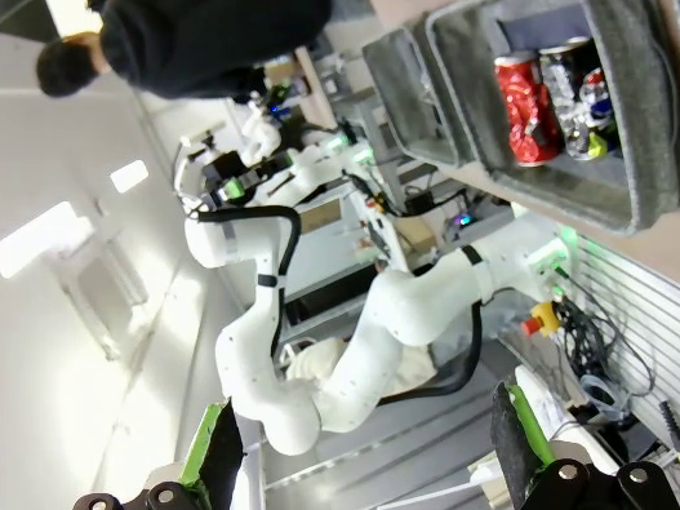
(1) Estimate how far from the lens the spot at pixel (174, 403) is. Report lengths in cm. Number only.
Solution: 289.8
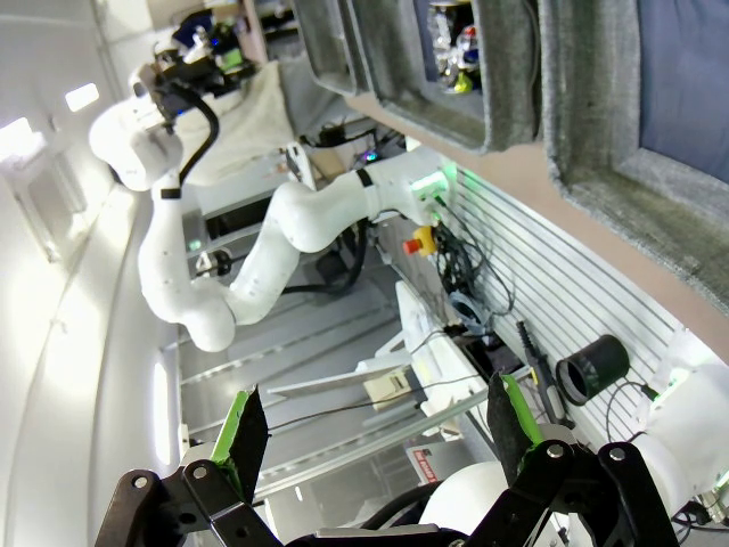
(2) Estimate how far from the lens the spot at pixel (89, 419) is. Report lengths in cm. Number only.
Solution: 190.5
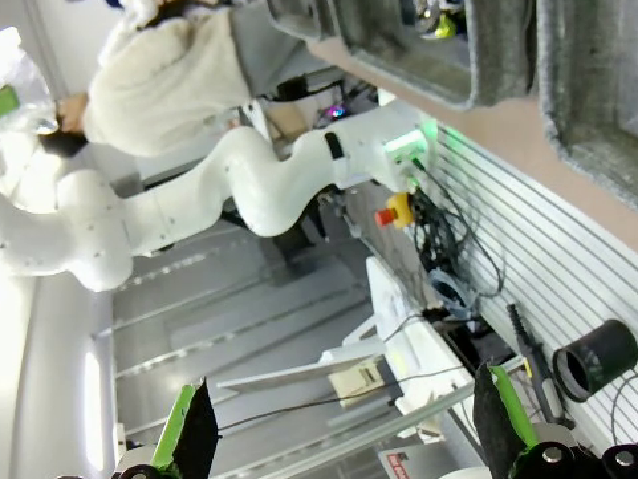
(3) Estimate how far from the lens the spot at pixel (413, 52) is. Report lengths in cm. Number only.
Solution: 55.5
